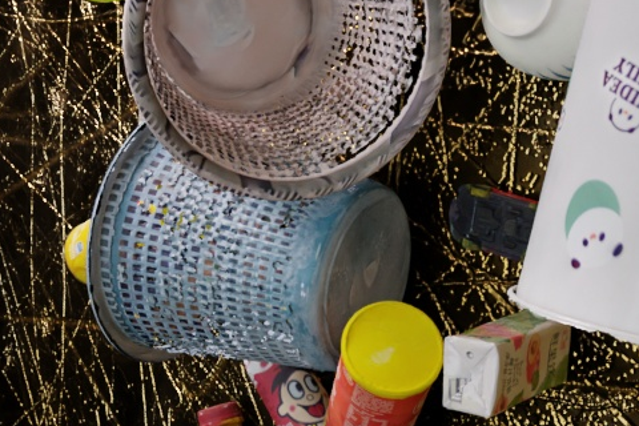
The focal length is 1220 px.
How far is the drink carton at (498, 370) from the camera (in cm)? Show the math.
Edge pixels: (442, 385), (570, 341)
Real span ~ 9.5 cm
Apparent span = sqrt((570 - 442)**2 + (385 - 341)**2) = 135 px
Depth = focal length * real span / apparent span = 1220 * 9.5 / 135 = 85.9 cm
